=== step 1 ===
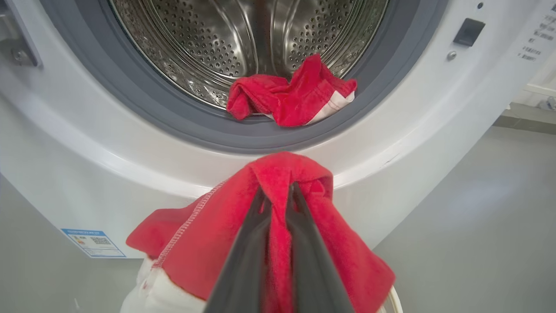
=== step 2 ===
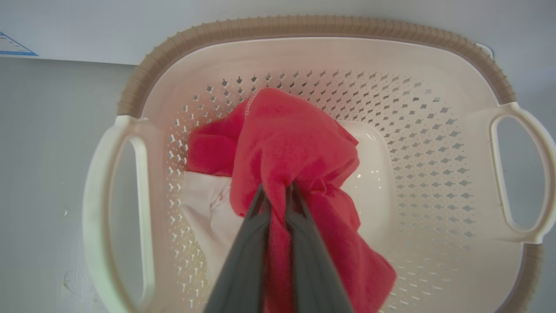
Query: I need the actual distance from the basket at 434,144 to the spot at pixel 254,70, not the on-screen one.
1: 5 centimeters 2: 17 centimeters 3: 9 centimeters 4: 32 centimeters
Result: 2
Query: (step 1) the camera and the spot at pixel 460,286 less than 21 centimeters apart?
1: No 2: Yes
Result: 1
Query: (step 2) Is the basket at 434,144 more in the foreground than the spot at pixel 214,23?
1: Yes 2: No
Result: 2
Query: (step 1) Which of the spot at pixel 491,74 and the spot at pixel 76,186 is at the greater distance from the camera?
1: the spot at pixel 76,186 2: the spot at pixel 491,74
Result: 1
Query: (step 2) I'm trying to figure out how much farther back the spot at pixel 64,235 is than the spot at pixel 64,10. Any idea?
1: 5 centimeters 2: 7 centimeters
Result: 2
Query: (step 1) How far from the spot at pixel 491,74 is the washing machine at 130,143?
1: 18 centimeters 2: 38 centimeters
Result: 2
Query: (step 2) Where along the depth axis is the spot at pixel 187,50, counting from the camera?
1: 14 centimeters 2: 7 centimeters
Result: 1
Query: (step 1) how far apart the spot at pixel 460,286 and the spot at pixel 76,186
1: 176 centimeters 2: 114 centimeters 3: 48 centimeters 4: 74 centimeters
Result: 4
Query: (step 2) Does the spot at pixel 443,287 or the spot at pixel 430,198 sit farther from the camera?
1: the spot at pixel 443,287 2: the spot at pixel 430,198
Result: 2
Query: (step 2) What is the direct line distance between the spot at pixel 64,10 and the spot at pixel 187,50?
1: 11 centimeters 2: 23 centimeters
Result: 1
